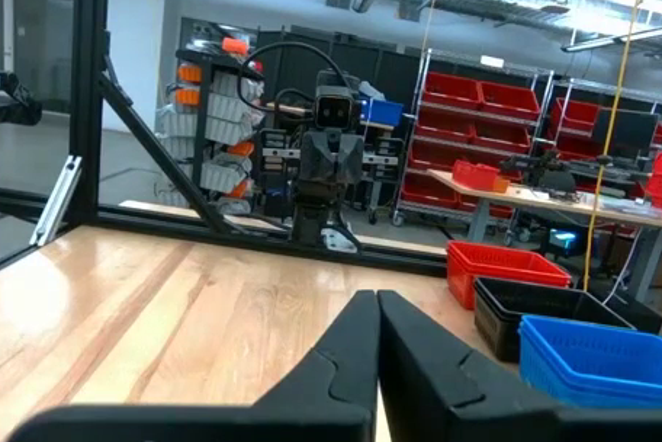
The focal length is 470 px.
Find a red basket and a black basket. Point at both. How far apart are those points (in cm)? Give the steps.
Red basket: at (545, 271), depth ≈ 69.7 cm
Black basket: at (519, 295), depth ≈ 60.2 cm
Difference across the image ≈ 8.0 cm
Depth difference = 69.7 − 60.2 = 9.5 cm
Distance = √(difference across the image² + depth difference²) = √(8.0² + 9.5²) = 12.4 cm
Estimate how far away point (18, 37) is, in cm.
455.8
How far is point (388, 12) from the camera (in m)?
4.86
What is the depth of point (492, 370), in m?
0.07
